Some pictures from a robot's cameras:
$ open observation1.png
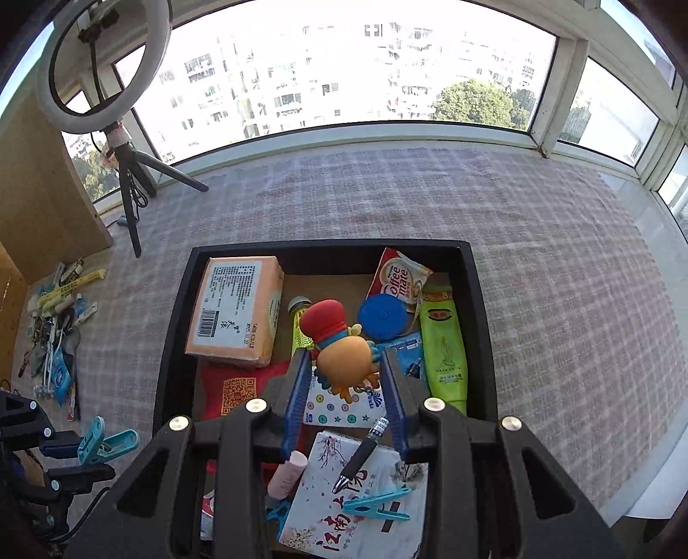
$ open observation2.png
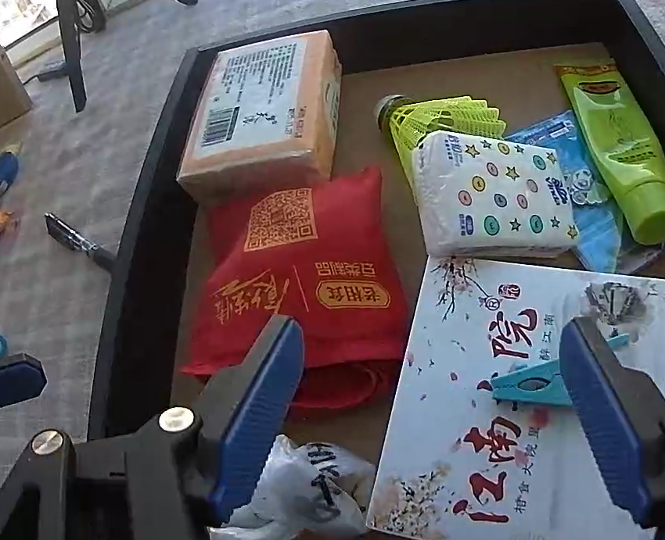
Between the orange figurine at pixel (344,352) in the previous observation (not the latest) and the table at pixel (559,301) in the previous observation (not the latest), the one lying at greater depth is the table.
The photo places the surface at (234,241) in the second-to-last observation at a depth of 0.344 m.
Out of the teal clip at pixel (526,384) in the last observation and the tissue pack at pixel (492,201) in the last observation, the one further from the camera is the tissue pack.
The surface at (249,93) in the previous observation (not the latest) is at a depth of 0.354 m.
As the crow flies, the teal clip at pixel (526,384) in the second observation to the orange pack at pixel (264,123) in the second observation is 0.187 m.
